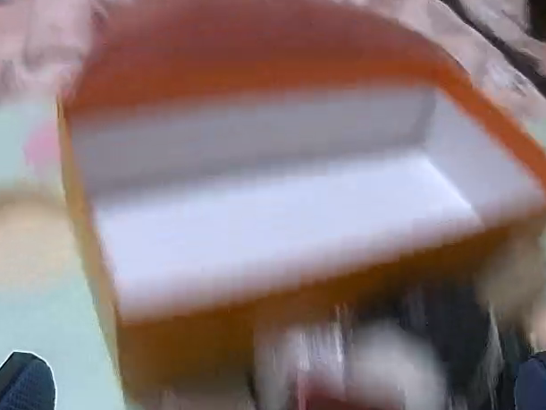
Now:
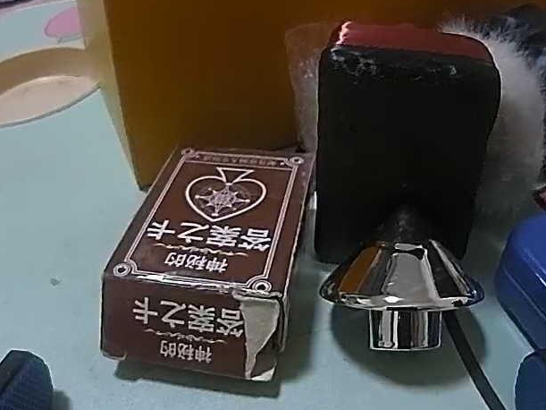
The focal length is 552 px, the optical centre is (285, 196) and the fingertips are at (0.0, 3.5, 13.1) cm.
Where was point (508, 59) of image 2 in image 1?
[419, 384]
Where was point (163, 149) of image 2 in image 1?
[147, 382]
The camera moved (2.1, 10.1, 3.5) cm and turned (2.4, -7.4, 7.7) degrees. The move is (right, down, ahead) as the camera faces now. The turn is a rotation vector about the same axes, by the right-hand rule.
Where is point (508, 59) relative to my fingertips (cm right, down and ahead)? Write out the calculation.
Match in image 1: (419, 384)
Lens distortion: large, but it mostly cancels out here
Corrected for the turn = (419, 384) rotated by (-2.4, 7.4, -7.7) degrees = (527, 393)
Parallax in y = 393 - 59 = 334 px
Pixels from centre = 393 - 196 = 197 px
Depth = (focal length * move down - pixels from centre * move ahead) / parallax = (552 * 10.1 - 197 * 3.5) / 334 = (5575.2 - 689.5) / 334 = 4885.7 / 334 = 14.6 cm
Right of the camera: about 6.4 cm
Down from the camera: about -3.9 cm
Offset = (right, down, depth) - fingertips = (6.4, -3.9, 14.6) - (0.0, 3.5, 13.1) = (6.4, -7.4, 1.5) cm
Is that point where the fingertips would close? no
